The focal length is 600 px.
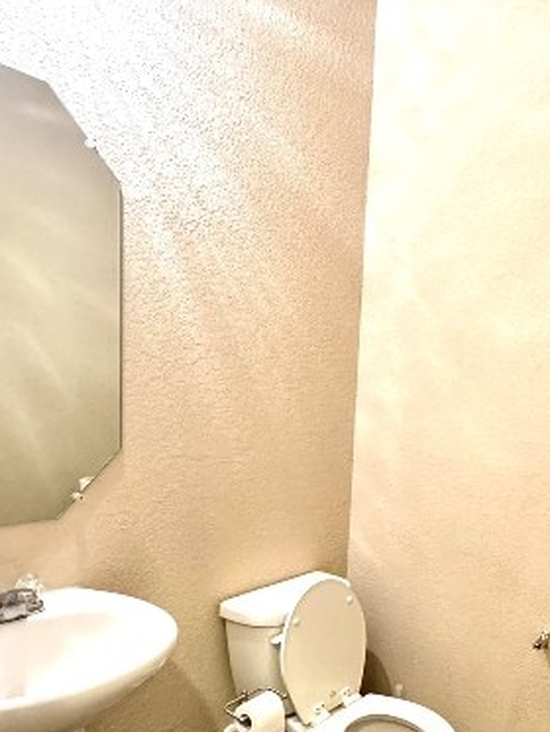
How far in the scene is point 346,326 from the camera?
6.61 ft

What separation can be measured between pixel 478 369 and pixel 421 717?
104 centimetres

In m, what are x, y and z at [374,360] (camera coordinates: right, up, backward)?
(0.34, 0.01, -2.01)

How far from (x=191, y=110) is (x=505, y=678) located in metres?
1.74

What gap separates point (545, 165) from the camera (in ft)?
5.32

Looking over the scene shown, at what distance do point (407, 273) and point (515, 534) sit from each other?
871mm

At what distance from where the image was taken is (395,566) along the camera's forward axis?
74.3 inches

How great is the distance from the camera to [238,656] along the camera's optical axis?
164 centimetres

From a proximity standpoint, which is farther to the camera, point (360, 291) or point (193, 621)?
point (360, 291)

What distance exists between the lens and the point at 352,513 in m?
2.04

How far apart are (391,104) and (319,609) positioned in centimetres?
155

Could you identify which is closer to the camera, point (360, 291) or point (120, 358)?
point (120, 358)

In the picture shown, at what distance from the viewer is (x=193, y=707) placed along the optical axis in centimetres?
163

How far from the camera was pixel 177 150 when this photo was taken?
164cm

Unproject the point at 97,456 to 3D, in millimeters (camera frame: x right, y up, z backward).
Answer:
(-395, -226, -1475)

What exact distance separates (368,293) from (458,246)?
36 centimetres

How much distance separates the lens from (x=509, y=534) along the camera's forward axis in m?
1.60

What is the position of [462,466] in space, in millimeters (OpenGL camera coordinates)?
(569, -305, -1727)

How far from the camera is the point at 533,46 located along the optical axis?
167 cm

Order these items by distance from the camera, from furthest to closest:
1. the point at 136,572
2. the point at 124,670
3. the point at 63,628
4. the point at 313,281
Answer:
1. the point at 313,281
2. the point at 136,572
3. the point at 63,628
4. the point at 124,670

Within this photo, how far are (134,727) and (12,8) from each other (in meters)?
1.60

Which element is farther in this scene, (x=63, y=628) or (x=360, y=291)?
(x=360, y=291)

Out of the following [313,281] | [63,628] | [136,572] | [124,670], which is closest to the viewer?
[124,670]
